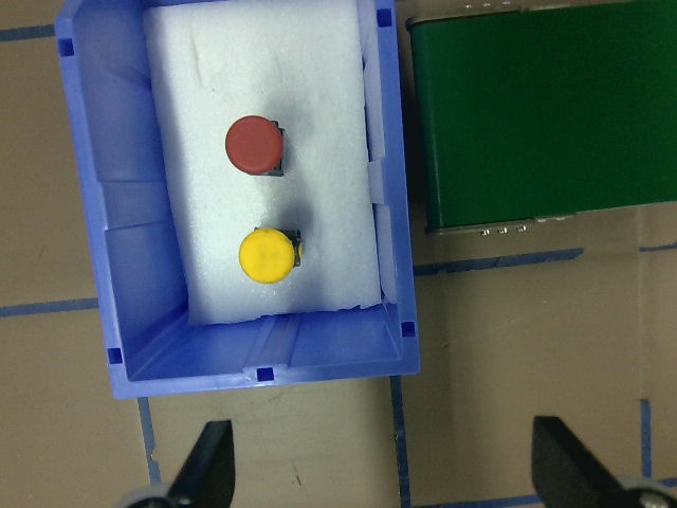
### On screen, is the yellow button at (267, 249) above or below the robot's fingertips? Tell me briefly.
In the photo, the yellow button at (267, 249) is above the robot's fingertips.

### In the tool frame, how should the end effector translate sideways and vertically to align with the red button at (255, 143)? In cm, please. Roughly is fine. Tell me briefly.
Go 7cm to the left and 11cm up.

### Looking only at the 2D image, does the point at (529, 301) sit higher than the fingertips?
Yes.

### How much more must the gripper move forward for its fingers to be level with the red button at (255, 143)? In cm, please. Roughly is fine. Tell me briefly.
18cm.

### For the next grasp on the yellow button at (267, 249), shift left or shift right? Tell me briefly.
I'm going with left.

